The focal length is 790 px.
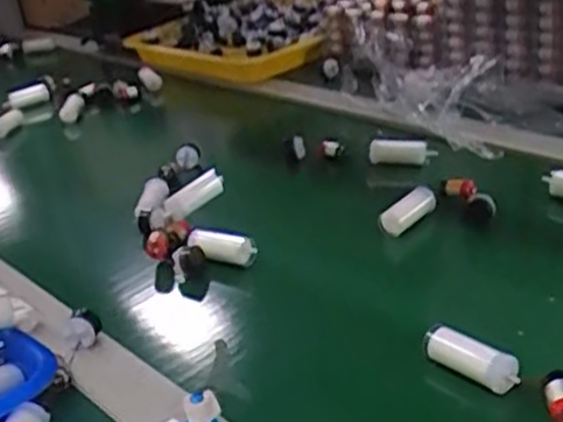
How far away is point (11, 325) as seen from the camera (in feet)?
1.53

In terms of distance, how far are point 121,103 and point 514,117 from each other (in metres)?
0.51

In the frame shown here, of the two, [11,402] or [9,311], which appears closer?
[11,402]

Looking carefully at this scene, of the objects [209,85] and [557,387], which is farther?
[209,85]

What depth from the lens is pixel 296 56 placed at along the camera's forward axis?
3.396ft

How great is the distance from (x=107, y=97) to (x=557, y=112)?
559 mm

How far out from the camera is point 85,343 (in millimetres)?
489

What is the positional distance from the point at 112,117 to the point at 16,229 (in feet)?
0.92

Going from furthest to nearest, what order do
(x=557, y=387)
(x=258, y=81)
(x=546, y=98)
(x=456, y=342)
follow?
1. (x=258, y=81)
2. (x=546, y=98)
3. (x=456, y=342)
4. (x=557, y=387)

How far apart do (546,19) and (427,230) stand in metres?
0.28

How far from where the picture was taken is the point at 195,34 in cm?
118.9

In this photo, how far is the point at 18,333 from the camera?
0.46m

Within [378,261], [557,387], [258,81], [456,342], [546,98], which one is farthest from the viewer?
[258,81]

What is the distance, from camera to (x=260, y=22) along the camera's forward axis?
3.999ft

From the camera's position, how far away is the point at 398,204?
0.61m

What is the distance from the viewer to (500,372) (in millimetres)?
427

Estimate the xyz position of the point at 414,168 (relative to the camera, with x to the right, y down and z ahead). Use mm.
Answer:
(124, -40, 734)

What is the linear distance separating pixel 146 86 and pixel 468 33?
1.411ft

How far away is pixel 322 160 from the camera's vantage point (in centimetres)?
76.9

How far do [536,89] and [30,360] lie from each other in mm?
555

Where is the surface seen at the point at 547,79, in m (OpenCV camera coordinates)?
(0.264, -0.131, 0.784)

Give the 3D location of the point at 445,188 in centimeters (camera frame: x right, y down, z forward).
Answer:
(13.2, -1.8, 63.0)
